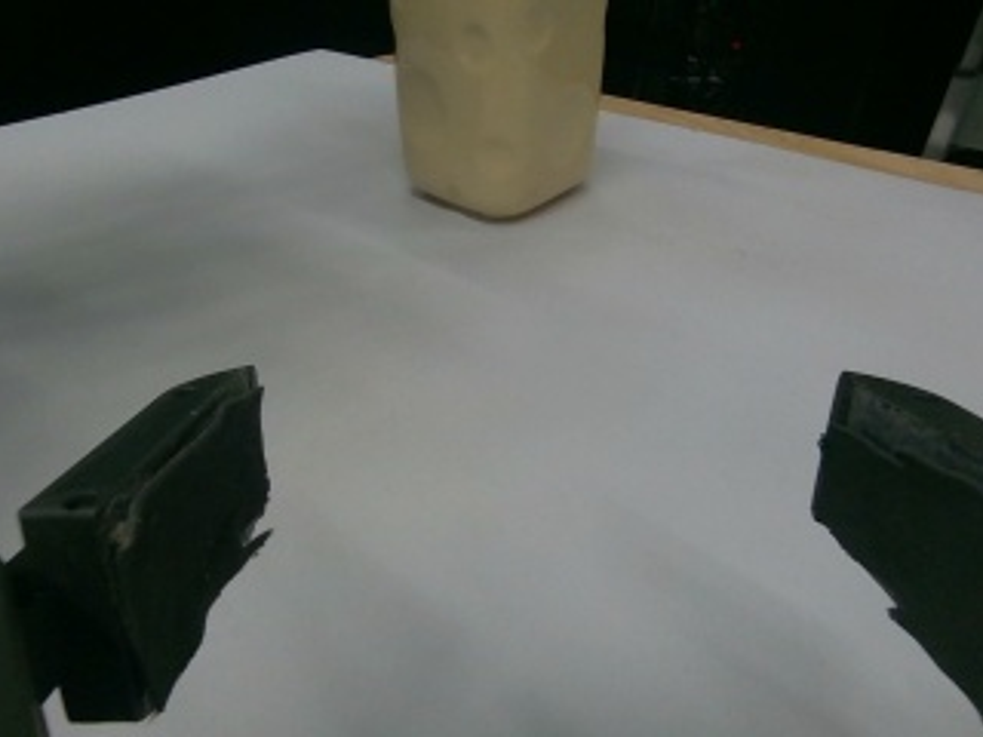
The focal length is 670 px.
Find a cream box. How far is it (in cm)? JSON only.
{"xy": [499, 99], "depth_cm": 29.5}
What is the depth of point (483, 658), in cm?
15.6
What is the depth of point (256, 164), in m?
0.41
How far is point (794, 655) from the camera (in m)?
0.15
